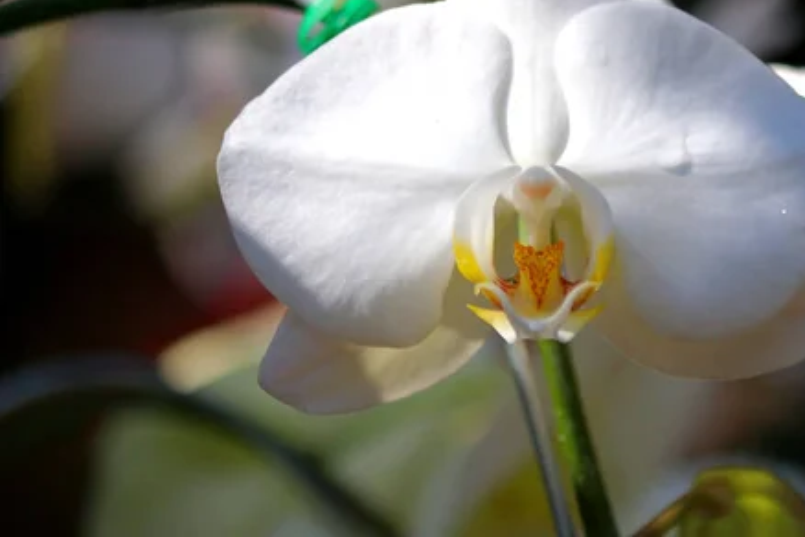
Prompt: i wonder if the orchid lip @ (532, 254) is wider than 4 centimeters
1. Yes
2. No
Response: 2

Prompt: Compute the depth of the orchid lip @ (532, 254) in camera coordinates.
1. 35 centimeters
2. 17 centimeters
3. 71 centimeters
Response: 1

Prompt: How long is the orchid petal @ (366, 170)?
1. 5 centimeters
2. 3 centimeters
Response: 1

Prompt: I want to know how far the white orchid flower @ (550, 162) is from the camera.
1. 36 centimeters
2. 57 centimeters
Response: 1

